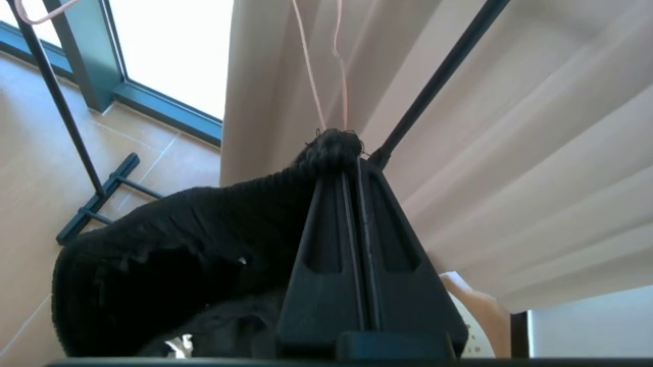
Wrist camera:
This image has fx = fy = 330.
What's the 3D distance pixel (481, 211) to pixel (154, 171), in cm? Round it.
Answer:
120 centimetres
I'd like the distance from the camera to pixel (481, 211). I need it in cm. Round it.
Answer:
103 centimetres
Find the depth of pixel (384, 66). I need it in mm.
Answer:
726 millimetres
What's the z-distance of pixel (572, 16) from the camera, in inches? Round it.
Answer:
22 inches
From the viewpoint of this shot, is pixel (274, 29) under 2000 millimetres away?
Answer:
Yes
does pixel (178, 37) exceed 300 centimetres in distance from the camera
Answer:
No
